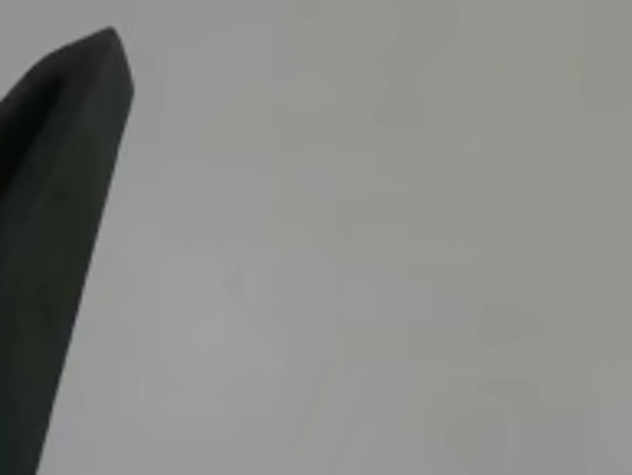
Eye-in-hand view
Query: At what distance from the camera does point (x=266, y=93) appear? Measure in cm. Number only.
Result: 33.8
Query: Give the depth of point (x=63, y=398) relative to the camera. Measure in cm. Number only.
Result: 27.7
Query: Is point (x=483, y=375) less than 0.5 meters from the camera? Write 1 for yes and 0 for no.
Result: 1
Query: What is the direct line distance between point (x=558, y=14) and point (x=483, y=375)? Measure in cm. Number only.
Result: 14.1
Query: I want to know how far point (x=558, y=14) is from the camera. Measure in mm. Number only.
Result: 344
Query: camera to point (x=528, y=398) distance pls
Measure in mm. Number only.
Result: 257
